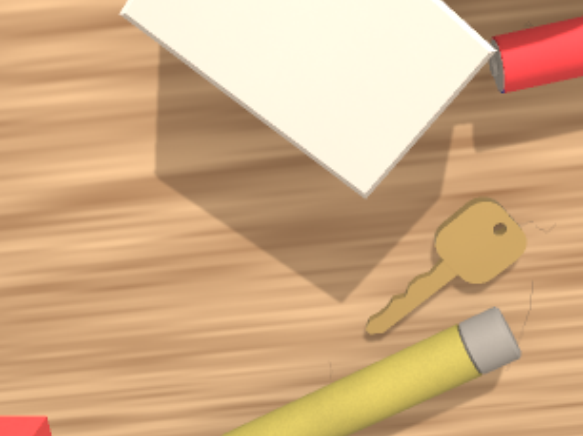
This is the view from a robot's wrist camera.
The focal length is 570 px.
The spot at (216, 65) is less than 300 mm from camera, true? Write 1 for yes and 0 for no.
1
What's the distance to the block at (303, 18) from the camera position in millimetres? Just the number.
116
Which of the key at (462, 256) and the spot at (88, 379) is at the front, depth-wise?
key at (462, 256)
